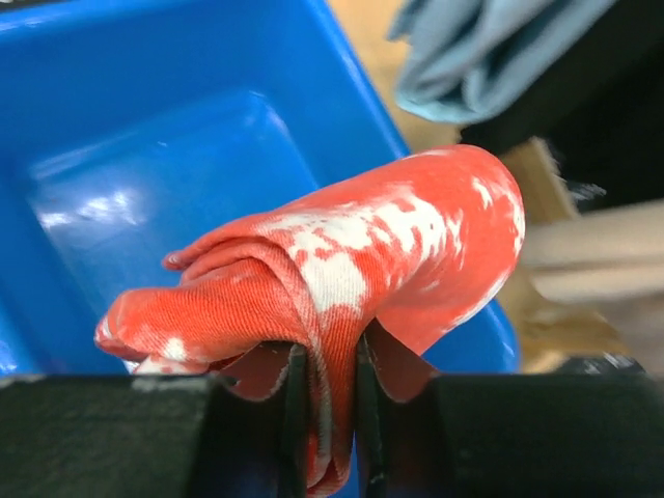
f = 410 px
Operator: What's the 3D distance the surface at (319, 375) to the blue bin @ (156, 157)? Reply in plain English.
Robot: Roughly 347 mm.
Operator: Estimate, in the real 3D scene, the distance from the surface at (589, 344) to the surface at (268, 102). Reply in plain English.
Robot: I get 401 mm.
Operator: Which is at less depth: the surface at (374, 183) or the surface at (268, 102)? Reply in plain English.
Robot: That would be the surface at (374, 183).
Operator: Quick one: depth of the blue bin @ (156, 157)? Reply in plain English.
Robot: 378 mm from the camera.
